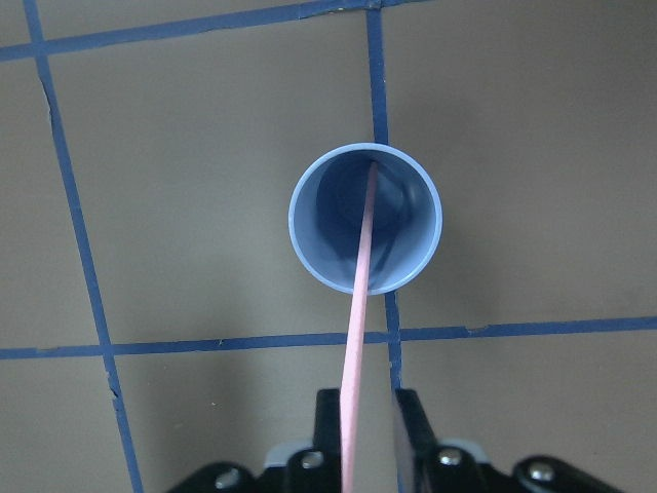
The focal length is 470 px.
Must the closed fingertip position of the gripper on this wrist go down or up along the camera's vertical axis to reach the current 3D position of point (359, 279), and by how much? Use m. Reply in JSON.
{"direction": "up", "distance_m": 0.042}

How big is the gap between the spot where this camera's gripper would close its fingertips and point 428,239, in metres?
0.114

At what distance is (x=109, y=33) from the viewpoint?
33.5cm

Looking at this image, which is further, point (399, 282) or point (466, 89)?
point (466, 89)

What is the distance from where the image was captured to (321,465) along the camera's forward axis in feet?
0.361

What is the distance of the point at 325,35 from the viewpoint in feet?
1.047

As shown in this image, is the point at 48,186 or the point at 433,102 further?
the point at 48,186

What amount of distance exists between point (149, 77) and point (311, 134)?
0.405 ft

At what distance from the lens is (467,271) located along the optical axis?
0.348 metres

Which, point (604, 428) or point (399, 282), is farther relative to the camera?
point (604, 428)

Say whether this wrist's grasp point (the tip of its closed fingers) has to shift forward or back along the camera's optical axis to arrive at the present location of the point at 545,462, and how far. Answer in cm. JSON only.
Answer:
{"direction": "back", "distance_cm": 5.4}

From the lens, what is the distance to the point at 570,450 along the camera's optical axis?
374 mm

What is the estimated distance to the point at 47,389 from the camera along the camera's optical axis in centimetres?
41.5

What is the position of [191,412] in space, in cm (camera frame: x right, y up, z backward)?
(-12.2, -14.4, -40.4)

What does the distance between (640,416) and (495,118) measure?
0.254 meters

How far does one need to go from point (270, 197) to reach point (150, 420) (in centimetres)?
22.7

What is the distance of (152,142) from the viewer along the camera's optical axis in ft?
1.150

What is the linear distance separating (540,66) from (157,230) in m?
0.297

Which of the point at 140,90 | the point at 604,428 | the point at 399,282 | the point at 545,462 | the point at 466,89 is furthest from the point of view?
the point at 604,428

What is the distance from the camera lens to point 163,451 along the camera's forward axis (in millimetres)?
417

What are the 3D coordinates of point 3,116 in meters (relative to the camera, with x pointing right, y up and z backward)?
(-0.251, 0.096, -0.358)

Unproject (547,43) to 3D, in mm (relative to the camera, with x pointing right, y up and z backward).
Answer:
(138, 129, -306)

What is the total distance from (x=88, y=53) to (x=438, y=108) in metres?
0.252

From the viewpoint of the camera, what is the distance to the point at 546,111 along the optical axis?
31.6 centimetres

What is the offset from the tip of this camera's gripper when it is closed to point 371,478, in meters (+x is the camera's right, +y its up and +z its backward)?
(0.020, -0.138, -0.240)

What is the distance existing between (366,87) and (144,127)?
165 millimetres

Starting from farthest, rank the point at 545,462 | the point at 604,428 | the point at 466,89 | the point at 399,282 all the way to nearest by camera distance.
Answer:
the point at 604,428 → the point at 466,89 → the point at 399,282 → the point at 545,462
